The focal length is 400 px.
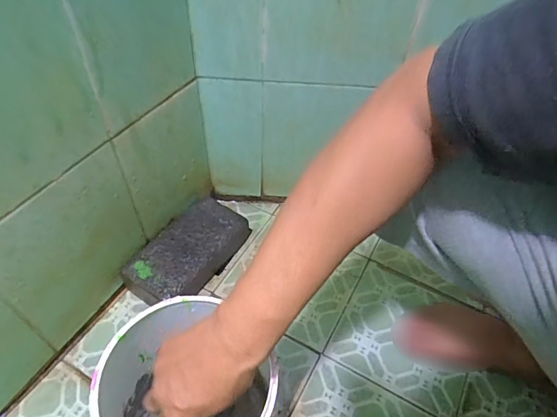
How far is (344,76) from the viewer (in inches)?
23.64

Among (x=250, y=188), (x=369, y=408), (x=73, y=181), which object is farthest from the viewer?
(x=250, y=188)

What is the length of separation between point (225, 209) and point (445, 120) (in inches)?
19.96

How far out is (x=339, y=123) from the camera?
0.660 meters

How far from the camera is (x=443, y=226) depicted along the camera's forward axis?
366 mm

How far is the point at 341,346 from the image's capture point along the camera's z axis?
630 millimetres

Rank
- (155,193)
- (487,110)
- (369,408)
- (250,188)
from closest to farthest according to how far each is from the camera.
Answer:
(487,110) < (369,408) < (155,193) < (250,188)

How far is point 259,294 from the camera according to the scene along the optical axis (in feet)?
1.068

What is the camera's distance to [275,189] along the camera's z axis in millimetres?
795

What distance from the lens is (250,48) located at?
57.8cm

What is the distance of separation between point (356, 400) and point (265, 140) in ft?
1.404

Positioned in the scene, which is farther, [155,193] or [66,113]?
[155,193]

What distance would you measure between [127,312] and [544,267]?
57.2cm

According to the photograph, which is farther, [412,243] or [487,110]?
[412,243]

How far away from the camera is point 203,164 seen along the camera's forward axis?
0.719 meters

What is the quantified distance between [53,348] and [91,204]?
22.3 centimetres

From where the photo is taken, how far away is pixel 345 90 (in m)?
0.619

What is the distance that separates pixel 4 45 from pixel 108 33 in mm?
125

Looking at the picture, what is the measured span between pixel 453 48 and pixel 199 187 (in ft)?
1.756

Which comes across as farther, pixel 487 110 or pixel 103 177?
pixel 103 177

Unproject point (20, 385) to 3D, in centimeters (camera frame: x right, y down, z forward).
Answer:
(-35.1, 24.1, 55.2)

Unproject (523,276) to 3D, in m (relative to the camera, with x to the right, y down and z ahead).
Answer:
(0.211, 0.059, 0.349)

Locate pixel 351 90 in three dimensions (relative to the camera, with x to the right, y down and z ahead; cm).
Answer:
(11.2, -18.0, 61.9)
